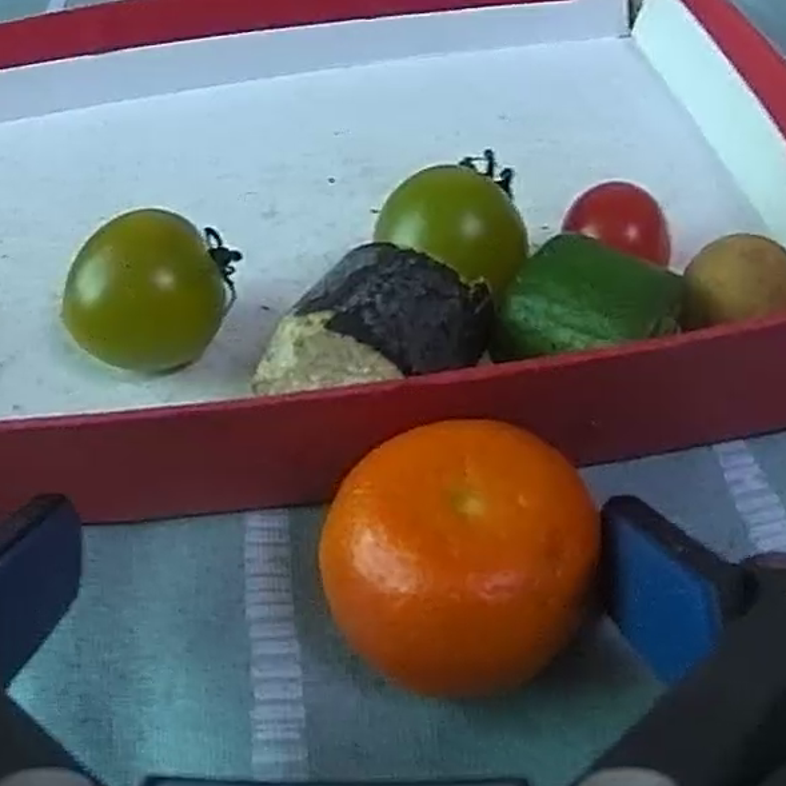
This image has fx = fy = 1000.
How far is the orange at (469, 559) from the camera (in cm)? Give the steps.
True size: about 4.2 cm
Edge pixels: (319, 559), (598, 559)
Size in pixels = 598 - 319 = 279 px
Depth = focal length * true size / size in pixels = 1000 * 4.2 / 279 = 15.1 cm
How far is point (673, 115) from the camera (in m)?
0.284
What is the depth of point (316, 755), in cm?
14.1
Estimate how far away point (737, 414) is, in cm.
17.7
